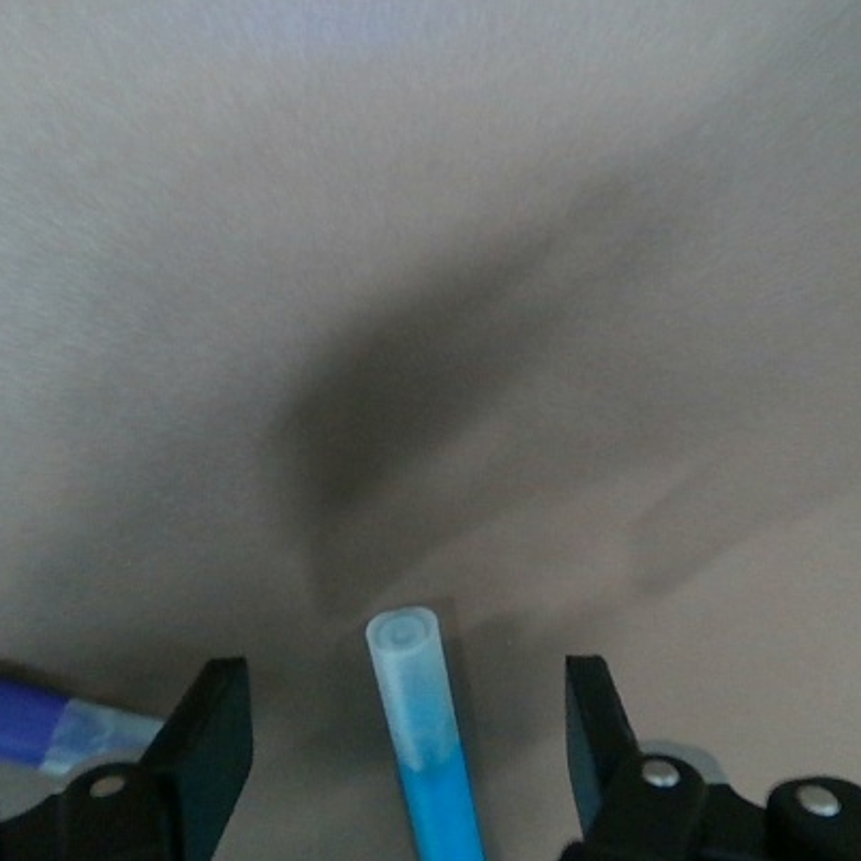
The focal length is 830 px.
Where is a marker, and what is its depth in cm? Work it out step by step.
Pixel: (431, 761)
Edges: (398, 764), (463, 751)
Apparent span = √((463 - 398)² + (764 - 751)²) = 66 px
True span ≈ 1.5 cm
Depth = focal length · true span / apparent span = 830 · 1.5 / 66 = 18.9 cm
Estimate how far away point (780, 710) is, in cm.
20.0
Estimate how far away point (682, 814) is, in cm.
10.4
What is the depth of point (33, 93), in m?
0.133
